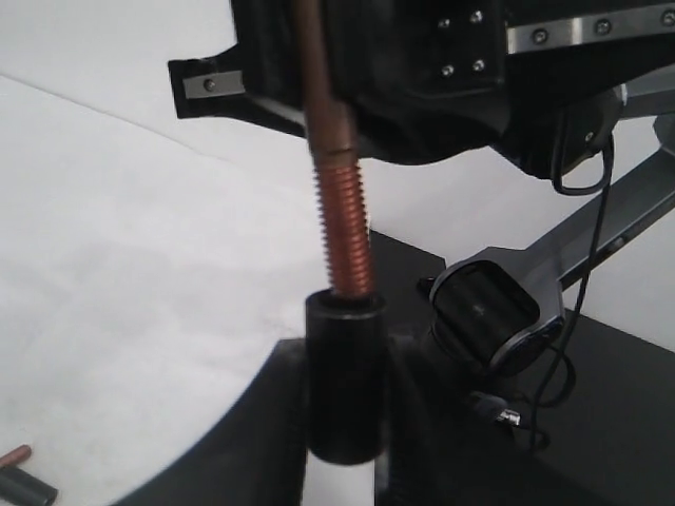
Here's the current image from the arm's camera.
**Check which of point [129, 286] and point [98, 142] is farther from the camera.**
point [98, 142]

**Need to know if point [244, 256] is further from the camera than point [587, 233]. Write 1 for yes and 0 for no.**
1

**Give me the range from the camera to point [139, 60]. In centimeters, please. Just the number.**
67.1

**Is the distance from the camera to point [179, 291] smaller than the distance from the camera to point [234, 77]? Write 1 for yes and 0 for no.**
0

